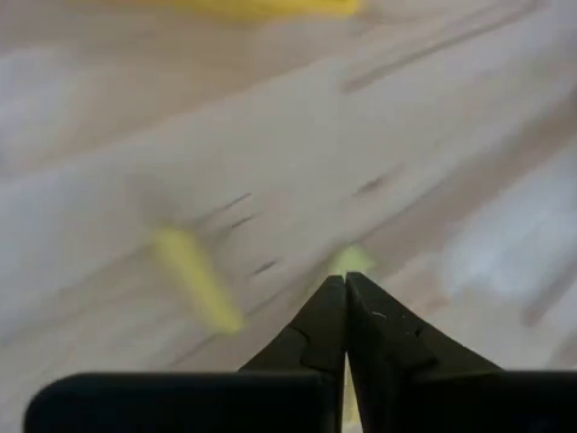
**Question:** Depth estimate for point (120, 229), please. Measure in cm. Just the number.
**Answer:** 16.4

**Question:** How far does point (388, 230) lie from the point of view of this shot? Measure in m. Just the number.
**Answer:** 0.233

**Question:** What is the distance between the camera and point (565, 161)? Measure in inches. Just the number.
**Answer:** 12.4

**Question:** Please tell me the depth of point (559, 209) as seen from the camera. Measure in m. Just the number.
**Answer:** 0.321

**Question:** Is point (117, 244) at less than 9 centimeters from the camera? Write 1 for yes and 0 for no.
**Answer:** 0

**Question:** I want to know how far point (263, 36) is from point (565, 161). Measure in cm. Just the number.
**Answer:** 28.4

